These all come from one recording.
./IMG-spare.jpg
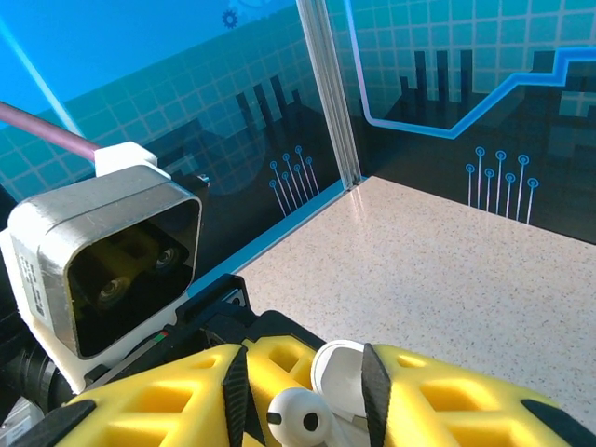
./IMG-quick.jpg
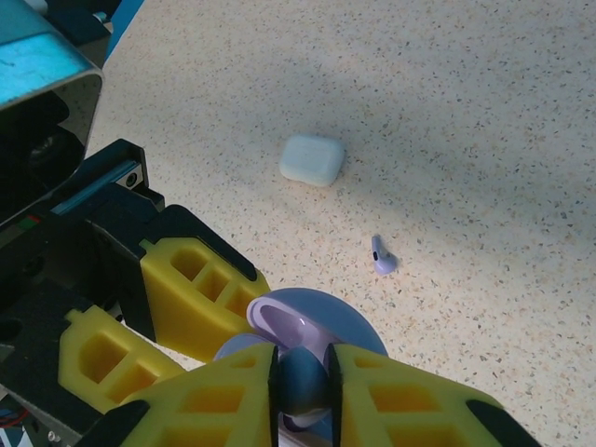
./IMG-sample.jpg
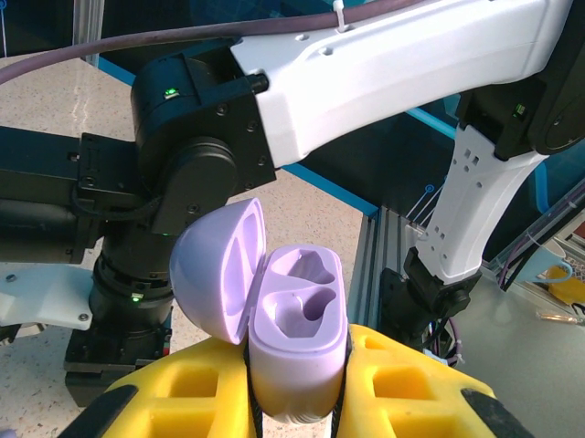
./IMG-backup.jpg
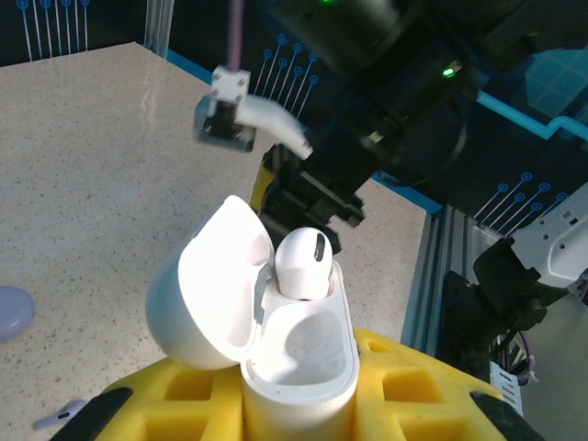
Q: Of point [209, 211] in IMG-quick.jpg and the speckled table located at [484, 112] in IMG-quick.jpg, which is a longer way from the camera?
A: point [209, 211] in IMG-quick.jpg
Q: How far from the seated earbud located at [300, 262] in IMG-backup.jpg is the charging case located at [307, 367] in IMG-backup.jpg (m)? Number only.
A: 0.026
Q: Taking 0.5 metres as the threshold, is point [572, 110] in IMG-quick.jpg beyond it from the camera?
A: No.
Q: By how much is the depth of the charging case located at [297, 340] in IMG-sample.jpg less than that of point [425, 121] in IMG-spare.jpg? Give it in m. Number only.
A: 0.635
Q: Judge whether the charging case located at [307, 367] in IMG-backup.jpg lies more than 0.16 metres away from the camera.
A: No.
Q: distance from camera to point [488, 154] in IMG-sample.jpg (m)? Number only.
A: 0.290
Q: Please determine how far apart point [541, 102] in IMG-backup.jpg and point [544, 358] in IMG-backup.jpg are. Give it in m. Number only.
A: 0.409
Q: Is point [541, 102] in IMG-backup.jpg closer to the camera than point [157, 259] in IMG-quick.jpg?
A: No.
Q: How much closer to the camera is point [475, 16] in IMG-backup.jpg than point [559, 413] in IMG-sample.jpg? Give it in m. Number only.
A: 0.358
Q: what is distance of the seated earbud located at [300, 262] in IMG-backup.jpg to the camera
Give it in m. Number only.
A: 0.084
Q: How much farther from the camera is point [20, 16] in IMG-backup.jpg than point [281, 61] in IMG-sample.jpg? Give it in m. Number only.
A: 0.368
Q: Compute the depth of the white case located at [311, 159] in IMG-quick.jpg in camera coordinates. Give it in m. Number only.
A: 0.326
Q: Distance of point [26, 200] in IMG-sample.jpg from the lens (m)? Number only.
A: 0.172
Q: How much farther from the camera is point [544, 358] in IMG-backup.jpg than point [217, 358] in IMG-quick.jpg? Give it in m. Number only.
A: 0.421
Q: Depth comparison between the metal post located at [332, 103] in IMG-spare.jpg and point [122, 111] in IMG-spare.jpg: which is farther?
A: metal post located at [332, 103] in IMG-spare.jpg
